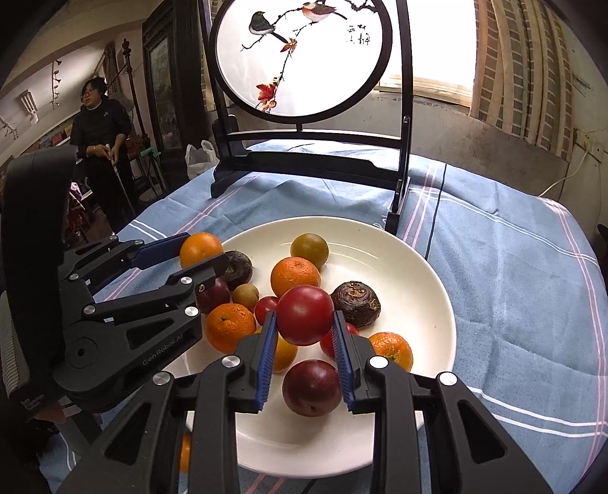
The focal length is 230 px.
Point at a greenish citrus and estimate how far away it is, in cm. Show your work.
Pixel: (310, 251)
Opposite edges: (293, 239), (328, 257)
Apparent size = √((328 − 293)² + (257 − 239)²) = 39 px
True size ≈ 4.0 cm
Depth = focal length × true size ÷ apparent size = 230 × 4.0 ÷ 39 = 23.6 cm
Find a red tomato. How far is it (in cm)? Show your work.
Pixel: (305, 320)
Opposite edges: (300, 285), (309, 345)
Apparent size = √((309 − 300)² + (345 − 285)²) = 61 px
True size ≈ 3.1 cm
Depth = focal length × true size ÷ apparent size = 230 × 3.1 ÷ 61 = 11.7 cm
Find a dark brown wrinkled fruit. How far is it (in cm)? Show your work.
Pixel: (356, 303)
Opposite edges: (341, 284), (373, 322)
Apparent size = √((373 − 341)² + (322 − 284)²) = 50 px
True size ≈ 4.3 cm
Depth = focal length × true size ÷ apparent size = 230 × 4.3 ÷ 50 = 19.8 cm
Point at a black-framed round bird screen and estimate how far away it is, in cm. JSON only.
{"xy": [304, 57], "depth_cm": 24.6}
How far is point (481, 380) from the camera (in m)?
0.14
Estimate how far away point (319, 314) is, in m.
0.11
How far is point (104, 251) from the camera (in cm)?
12.8
